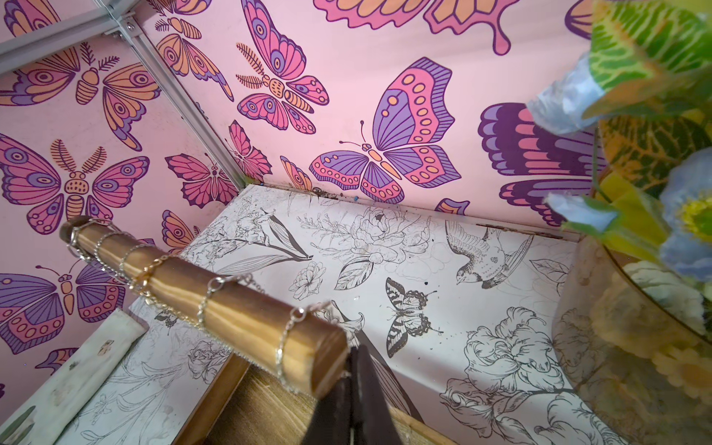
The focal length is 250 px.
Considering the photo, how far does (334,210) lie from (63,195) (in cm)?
50.9

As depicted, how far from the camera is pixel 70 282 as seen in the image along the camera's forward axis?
1.621 ft

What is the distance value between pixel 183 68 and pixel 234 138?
157 mm

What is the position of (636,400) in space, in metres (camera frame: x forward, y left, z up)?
(0.162, -0.186, -0.110)

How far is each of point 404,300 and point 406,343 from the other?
5.0cm

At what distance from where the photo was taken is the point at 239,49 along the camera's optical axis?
16.43 inches

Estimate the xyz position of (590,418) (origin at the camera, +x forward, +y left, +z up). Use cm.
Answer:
(20.9, -20.2, -15.7)

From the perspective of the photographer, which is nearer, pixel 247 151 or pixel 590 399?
pixel 590 399

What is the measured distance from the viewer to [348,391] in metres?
0.07

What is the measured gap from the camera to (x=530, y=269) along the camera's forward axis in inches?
11.84

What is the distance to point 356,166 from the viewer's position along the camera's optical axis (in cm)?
46.3

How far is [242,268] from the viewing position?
18.58 inches

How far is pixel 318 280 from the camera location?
39.5 centimetres

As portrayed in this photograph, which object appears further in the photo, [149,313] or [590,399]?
[149,313]

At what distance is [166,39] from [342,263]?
0.53 m

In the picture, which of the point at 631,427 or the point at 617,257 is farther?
the point at 631,427

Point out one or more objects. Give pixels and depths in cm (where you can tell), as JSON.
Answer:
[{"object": "necklace", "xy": [280, 356]}, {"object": "round top bar", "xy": [215, 304], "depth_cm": 8.1}]

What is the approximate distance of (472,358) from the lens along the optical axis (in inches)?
10.33
